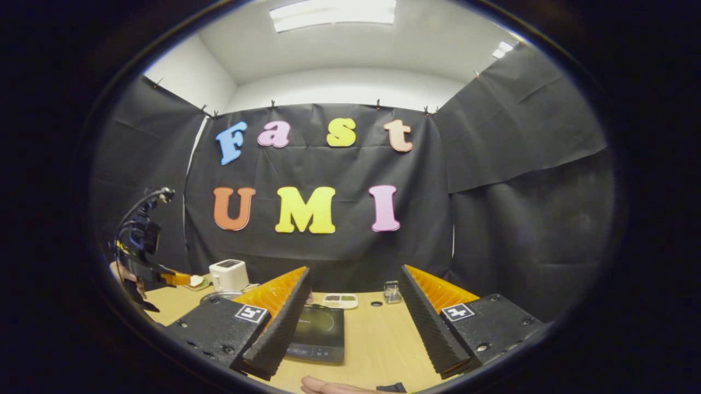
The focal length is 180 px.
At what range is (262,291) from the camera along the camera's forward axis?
0.095 meters

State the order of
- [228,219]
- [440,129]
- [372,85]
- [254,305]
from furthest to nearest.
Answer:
[372,85]
[440,129]
[228,219]
[254,305]

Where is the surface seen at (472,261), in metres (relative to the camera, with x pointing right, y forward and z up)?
(0.659, 0.747, -0.373)

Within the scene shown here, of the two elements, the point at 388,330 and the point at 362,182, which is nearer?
the point at 388,330

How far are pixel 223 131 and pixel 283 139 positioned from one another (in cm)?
66.6

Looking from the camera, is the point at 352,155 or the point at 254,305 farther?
the point at 352,155

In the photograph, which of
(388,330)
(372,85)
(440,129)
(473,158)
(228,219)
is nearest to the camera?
(388,330)

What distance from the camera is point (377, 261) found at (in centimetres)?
97.1

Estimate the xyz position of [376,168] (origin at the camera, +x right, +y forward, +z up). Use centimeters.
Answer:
(15.3, 109.2, 23.5)

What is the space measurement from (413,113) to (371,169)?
28.26 inches

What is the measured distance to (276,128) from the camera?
116.2cm

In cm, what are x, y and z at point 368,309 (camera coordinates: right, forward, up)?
(6.9, 62.6, -52.6)

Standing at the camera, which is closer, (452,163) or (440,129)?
(452,163)

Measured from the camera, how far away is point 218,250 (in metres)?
0.909

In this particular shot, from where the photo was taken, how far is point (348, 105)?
1249 mm

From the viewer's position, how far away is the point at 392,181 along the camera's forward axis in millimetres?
1066

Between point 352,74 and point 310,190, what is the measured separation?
7.582 feet

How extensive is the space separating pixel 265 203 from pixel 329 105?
99.7 centimetres

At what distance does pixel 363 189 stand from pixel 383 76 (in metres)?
2.270

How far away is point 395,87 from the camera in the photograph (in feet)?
6.222

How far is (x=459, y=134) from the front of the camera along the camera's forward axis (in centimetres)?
88.2

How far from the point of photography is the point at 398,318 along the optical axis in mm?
522

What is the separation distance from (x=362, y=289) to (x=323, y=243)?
0.401 m
